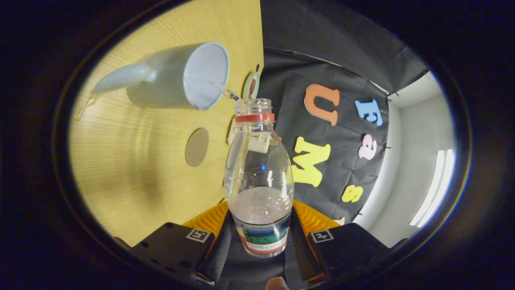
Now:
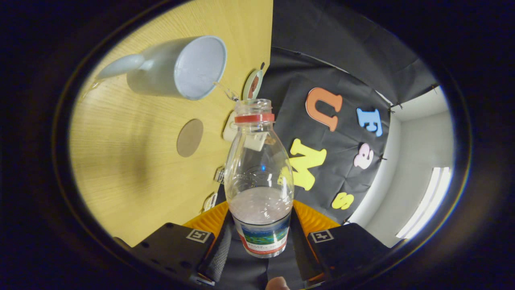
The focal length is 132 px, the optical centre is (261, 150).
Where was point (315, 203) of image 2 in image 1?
[324, 198]
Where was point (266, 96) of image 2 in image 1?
[265, 96]
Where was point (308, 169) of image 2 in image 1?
[314, 165]
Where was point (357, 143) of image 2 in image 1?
[360, 135]
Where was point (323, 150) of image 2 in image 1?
[327, 145]
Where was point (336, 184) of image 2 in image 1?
[344, 177]
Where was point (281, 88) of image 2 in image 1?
[279, 88]
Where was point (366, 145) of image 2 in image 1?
[368, 135]
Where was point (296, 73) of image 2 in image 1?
[291, 71]
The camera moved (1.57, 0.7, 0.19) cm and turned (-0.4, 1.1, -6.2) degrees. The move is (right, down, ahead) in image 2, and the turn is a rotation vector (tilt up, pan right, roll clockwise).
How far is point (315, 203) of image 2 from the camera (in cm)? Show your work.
In image 1: (324, 198)
Lens distortion: too large to triangulate
Estimated depth ~ 95.3 cm
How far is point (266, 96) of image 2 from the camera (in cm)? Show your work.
In image 1: (265, 96)
Lens distortion: too large to triangulate
Estimated depth ~ 81.6 cm
